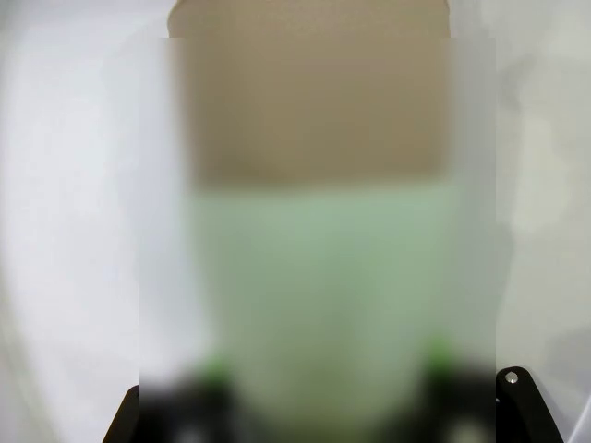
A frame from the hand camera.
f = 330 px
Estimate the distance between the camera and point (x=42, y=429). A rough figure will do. The camera is 7 inches from point (x=42, y=429).
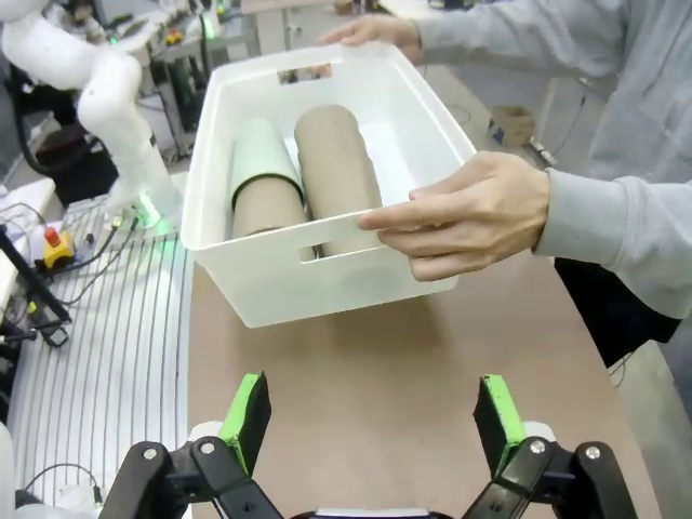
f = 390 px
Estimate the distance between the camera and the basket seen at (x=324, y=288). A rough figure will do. The camera is 14 inches from the basket seen at (x=324, y=288).
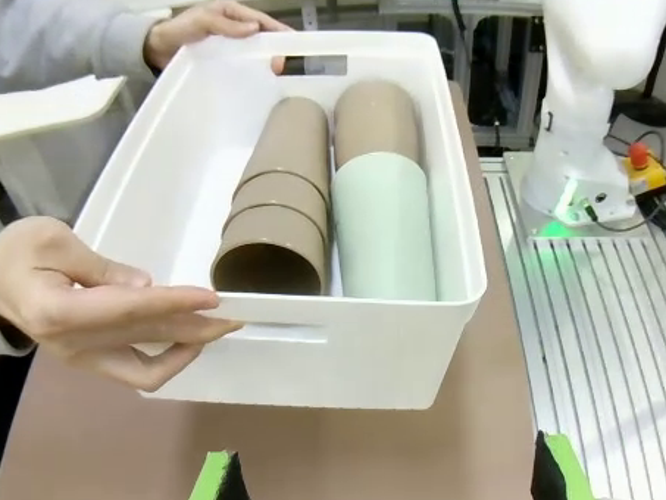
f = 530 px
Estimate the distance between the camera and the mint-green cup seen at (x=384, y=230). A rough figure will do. The camera is 15 inches from the mint-green cup seen at (x=384, y=230).
